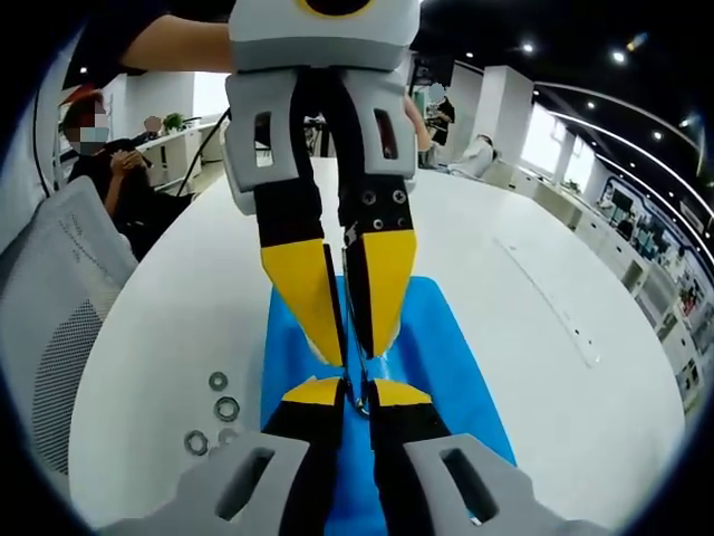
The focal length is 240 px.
The spot at pixel column 453, row 132 and the spot at pixel column 335, row 293: which one is nearer to the camera?
Answer: The spot at pixel column 335, row 293.
Which is at a greater distance from the camera, the spot at pixel column 539, row 192 or the tweezers at column 355, row 316?
Answer: The spot at pixel column 539, row 192.
the depth at the spot at pixel column 309, row 181?
Answer: Approximately 7.6 cm.
depth of the spot at pixel column 501, row 412
Answer: Approximately 14.5 cm.
Could you tell me how far apart the tweezers at column 355, row 316 and the spot at pixel column 309, row 181 really are?
Answer: Approximately 5.2 cm.
How far into the scene is the spot at pixel column 179, row 379, counting from the camera?
Answer: Approximately 13.0 cm.
Tell me how far into the scene the spot at pixel column 228, row 399 sits, measured from the camera.
Answer: Approximately 13.1 cm.
Distance of the spot at pixel column 228, row 399 relative to the spot at pixel column 335, row 293?
Answer: Approximately 12.9 cm.
